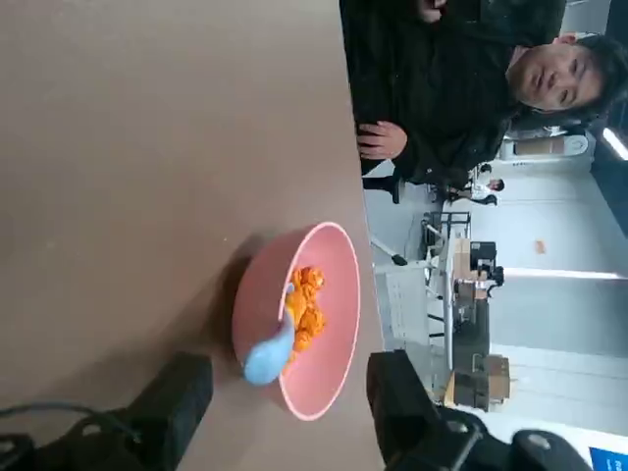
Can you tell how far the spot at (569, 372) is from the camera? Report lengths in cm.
It's roughly 424.3 cm from the lens.
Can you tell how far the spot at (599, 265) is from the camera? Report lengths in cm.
It's roughly 518.8 cm from the lens.
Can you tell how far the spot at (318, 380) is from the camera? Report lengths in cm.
It's roughly 29.5 cm from the lens.
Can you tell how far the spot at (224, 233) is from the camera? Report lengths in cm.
It's roughly 25.2 cm from the lens.
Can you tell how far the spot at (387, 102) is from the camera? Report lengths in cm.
It's roughly 98.3 cm from the lens.
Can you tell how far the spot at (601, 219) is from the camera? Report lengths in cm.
It's roughly 568.5 cm from the lens.
